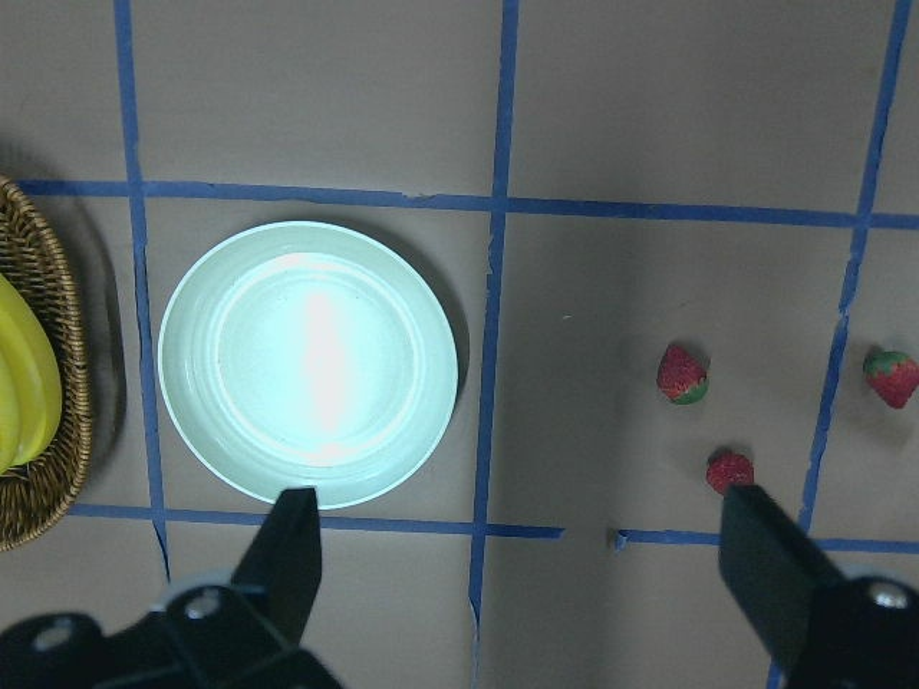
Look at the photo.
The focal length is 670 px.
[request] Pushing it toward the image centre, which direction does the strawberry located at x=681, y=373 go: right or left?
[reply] Left.
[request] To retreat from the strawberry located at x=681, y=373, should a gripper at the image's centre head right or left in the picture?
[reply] Left.
